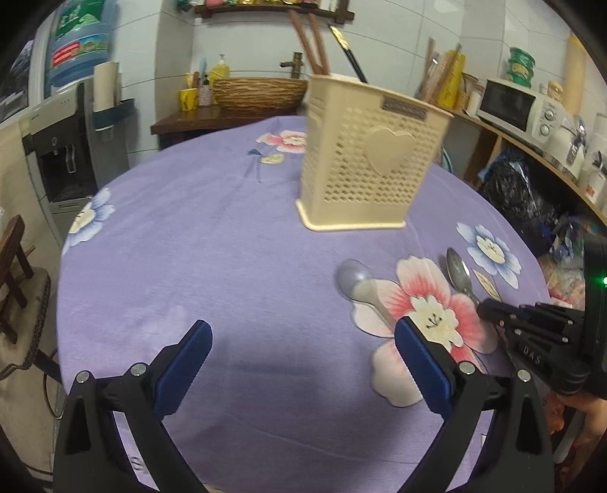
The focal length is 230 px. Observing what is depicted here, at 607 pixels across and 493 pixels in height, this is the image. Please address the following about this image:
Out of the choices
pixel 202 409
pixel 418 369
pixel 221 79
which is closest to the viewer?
pixel 418 369

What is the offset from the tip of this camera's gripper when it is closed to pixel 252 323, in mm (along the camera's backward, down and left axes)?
(-30, 15, 37)

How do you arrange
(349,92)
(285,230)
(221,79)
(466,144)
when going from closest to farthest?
(349,92) → (285,230) → (221,79) → (466,144)

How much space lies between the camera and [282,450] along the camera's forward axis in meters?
0.099

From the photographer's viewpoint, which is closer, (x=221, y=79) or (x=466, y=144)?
(x=221, y=79)

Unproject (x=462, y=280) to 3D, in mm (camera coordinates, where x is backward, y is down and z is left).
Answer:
(-211, 28, -173)

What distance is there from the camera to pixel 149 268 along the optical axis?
180 mm

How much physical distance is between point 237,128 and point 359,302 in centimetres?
52.6

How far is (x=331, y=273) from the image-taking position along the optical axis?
206mm

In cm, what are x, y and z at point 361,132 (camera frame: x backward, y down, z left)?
(-17.7, -10.5, -4.9)

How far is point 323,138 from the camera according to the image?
18.0 cm

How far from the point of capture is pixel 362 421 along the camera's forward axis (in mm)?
117

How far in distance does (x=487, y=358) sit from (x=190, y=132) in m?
0.969

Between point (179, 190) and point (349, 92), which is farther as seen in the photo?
point (179, 190)

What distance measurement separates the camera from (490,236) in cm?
30.8

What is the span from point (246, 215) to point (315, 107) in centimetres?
13.7

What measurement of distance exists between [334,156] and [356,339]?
0.152 metres

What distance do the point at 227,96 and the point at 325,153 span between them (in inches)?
29.02

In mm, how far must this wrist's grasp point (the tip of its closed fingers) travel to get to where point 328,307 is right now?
53

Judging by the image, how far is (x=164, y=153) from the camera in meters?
0.367

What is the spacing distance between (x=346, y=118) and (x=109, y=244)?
27.0 centimetres

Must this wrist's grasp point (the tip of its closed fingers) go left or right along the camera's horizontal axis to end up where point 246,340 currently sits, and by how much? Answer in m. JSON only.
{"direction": "left", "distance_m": 0.040}

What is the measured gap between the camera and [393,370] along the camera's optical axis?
145 mm

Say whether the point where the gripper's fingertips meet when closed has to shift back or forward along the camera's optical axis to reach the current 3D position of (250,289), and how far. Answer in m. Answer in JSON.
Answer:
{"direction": "forward", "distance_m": 0.052}

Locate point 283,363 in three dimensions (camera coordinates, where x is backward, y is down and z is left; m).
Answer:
(-0.142, 0.072, 0.013)

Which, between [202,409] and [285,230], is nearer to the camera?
[202,409]

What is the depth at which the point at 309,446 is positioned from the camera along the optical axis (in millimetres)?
102
